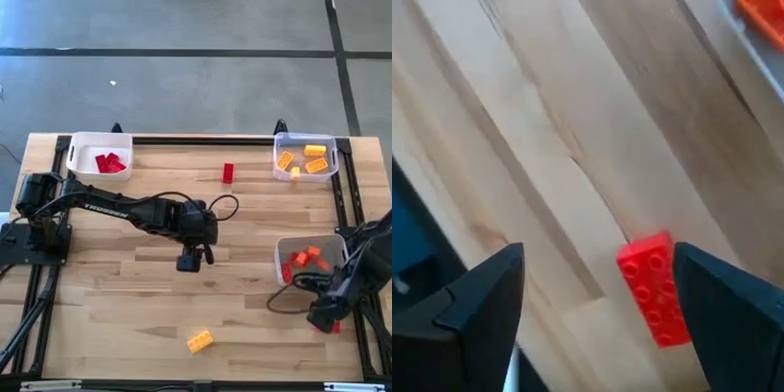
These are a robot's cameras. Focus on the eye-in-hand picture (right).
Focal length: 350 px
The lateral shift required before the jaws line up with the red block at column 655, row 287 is 3.9 centimeters to the right.
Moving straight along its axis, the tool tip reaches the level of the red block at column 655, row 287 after 7.6 centimeters.
